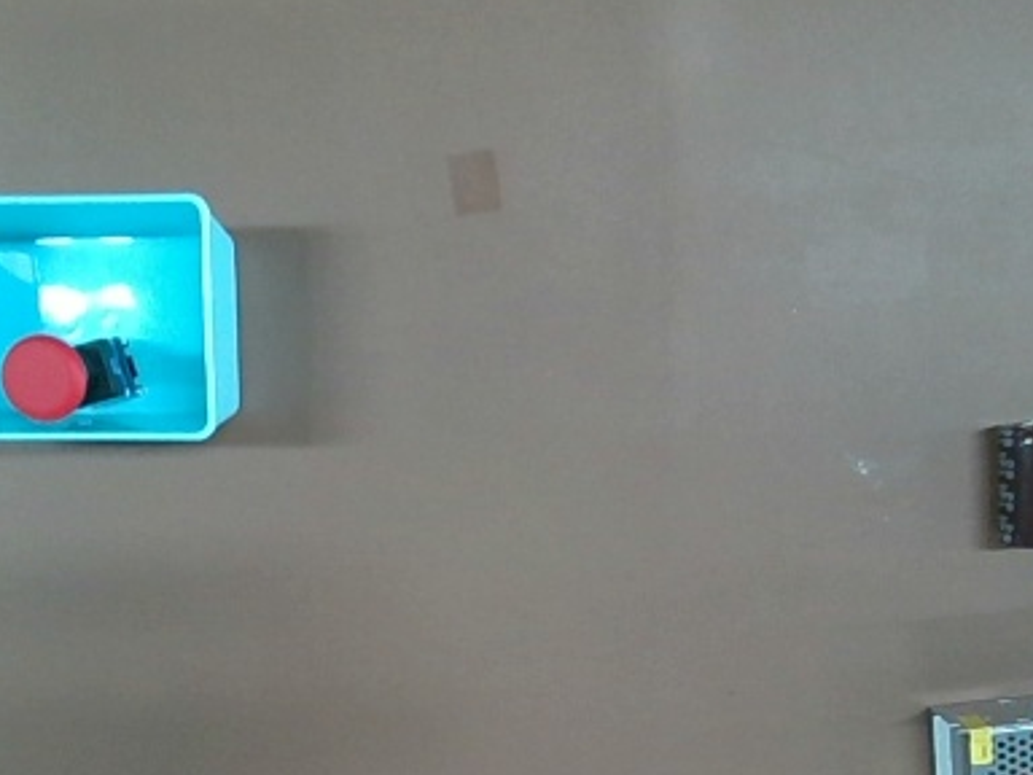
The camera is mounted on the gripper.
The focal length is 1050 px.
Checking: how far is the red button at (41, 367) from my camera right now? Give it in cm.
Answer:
46.1 cm
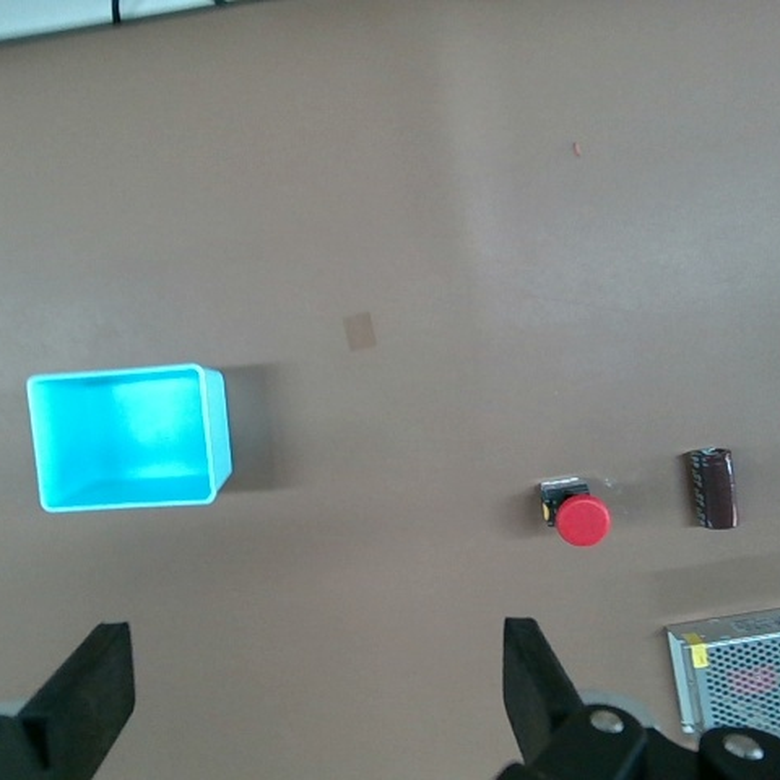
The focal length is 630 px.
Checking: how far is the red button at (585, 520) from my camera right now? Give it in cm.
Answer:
45.4 cm
